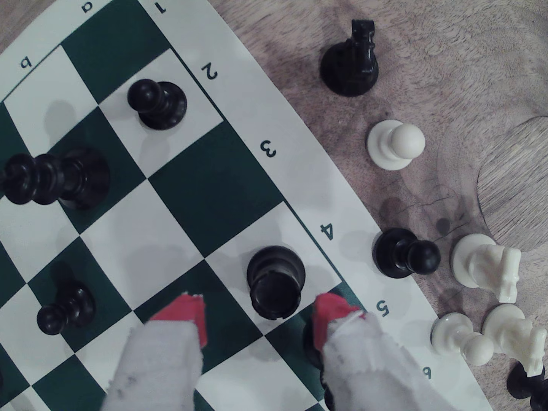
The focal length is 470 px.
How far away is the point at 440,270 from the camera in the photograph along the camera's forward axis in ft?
0.570

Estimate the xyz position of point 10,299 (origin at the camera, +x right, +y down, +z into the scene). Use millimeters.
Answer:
(-119, 42, 177)

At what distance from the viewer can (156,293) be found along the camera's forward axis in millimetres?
176

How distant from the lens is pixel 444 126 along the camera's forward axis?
171 mm

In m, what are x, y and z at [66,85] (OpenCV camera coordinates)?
(-0.086, -0.051, 0.172)

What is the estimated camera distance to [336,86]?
16.6 centimetres

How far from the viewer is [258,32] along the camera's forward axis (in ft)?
0.557

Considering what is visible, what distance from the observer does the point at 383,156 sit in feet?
0.550

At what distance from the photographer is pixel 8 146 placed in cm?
17.4

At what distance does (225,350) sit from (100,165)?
87 millimetres

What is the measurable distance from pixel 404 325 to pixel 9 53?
0.209 metres

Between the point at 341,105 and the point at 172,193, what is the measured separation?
2.82 inches

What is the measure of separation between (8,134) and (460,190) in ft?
0.628

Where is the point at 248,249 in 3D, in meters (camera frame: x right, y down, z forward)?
(-0.009, 0.016, 0.174)

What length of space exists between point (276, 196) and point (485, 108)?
0.093 meters

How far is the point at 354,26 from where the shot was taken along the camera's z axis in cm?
13.3

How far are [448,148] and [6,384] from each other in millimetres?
231

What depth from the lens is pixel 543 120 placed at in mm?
170
